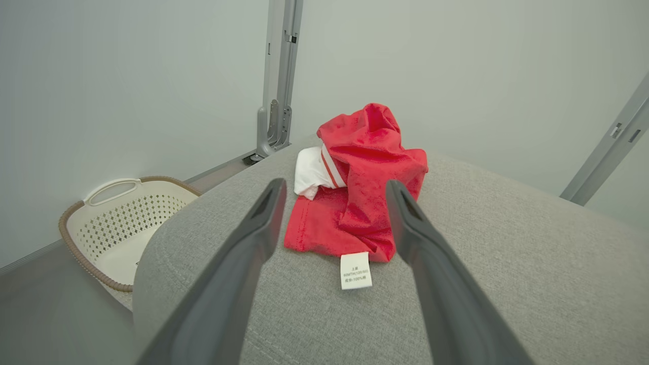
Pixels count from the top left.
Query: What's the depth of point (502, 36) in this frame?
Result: 61.9 centimeters
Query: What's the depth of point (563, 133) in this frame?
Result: 63.6 centimeters
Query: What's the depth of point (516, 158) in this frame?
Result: 71.0 centimeters
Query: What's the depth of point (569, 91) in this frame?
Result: 59.7 centimeters
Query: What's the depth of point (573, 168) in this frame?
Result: 65.5 centimeters
